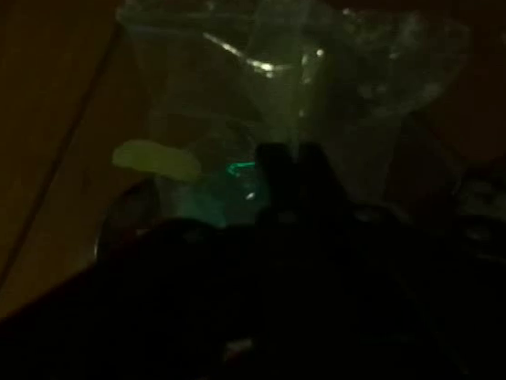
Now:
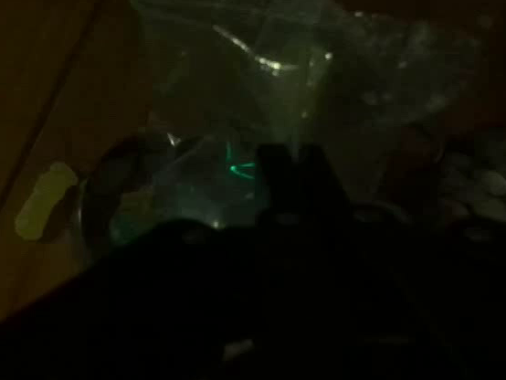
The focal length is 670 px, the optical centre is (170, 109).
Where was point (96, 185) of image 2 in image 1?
[112, 227]
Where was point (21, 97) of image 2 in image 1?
[39, 135]
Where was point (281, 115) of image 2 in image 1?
moved
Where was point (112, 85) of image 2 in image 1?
[128, 120]
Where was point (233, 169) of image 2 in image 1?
moved
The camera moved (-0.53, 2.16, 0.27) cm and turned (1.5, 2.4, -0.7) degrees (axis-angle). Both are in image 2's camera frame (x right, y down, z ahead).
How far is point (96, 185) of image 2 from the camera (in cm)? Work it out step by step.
In image 1: (112, 227)
Lens distortion: small
Corrected for the turn = (112, 227) rotated by (-1.5, -2.4, 0.7) degrees = (82, 245)
Parallax in y = 245 - 185 = 60 px
Pixels from centre = 245 - 109 = 136 px
Depth = (focal length * move down - pixels from centre * move ahead) / parallax = (670 * 2.16 - 136 * 0.27) / 60 = (1447.2 - 36.72) / 60 = 1410.48 / 60 = 23.5 cm
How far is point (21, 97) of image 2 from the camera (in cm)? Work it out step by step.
In image 1: (39, 135)
Lens distortion: small
Corrected for the turn = (39, 135) rotated by (-1.5, -2.4, 0.7) degrees = (9, 151)
Parallax in y = 151 - 97 = 54 px
Pixels from centre = 151 - 109 = 42 px
Depth = (focal length * move down - pixels from centre * move ahead) / parallax = (670 * 2.16 - 42 * 0.27) / 54 = (1447.2 - 11.34) / 54 = 1435.86 / 54 = 26.6 cm
